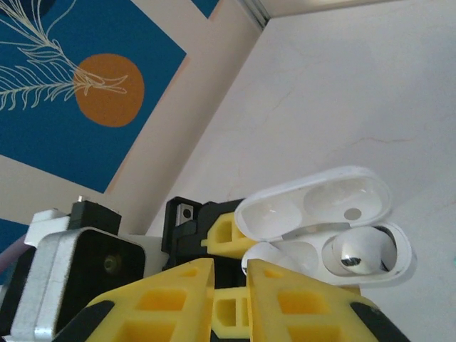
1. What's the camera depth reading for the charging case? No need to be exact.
~11 centimetres
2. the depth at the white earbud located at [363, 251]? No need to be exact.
~9 centimetres
